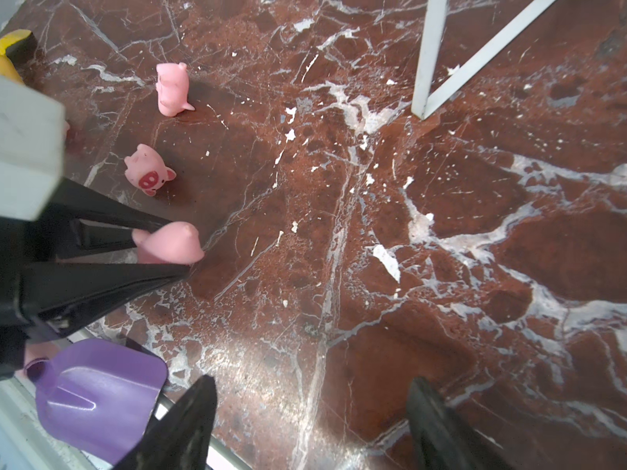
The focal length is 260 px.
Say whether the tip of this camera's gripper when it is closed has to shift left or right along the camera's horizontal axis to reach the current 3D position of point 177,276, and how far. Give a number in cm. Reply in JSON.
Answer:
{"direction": "left", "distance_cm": 8.6}

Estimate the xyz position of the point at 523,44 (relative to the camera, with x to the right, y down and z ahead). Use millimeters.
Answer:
(163, -139, 211)

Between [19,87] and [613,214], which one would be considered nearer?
[19,87]

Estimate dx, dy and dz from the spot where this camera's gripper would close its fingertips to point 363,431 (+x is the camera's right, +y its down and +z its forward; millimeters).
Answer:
(33, 60, 67)

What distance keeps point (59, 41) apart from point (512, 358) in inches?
24.78

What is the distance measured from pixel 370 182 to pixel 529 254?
0.110 m

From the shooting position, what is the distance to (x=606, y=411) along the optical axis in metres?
0.140

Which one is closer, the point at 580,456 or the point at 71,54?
the point at 580,456

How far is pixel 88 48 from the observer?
35.6cm

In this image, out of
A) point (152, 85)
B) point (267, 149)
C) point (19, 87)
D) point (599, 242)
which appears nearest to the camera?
point (19, 87)

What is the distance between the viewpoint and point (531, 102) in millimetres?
197

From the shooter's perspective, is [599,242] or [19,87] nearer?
[19,87]

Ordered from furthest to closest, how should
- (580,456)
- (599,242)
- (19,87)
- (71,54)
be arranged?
(71,54) > (599,242) > (580,456) > (19,87)

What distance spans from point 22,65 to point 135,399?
0.505 meters

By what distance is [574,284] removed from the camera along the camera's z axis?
15.9 cm

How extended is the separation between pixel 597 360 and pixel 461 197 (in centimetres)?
11.0

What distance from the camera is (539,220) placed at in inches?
6.82

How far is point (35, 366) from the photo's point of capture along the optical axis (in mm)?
196

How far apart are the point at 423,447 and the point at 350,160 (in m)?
0.178

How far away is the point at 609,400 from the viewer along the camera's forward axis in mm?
141

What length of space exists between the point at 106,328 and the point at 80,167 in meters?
0.181

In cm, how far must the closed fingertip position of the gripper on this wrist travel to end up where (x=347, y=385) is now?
8.9

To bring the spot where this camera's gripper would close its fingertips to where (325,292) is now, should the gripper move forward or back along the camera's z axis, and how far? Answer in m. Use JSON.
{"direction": "forward", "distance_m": 0.096}

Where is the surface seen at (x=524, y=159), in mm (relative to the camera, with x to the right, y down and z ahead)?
(145, -49, 186)

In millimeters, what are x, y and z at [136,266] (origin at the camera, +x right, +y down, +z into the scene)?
(-102, 17, 150)

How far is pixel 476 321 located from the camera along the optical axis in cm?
16.5

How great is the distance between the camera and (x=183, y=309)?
0.211 meters
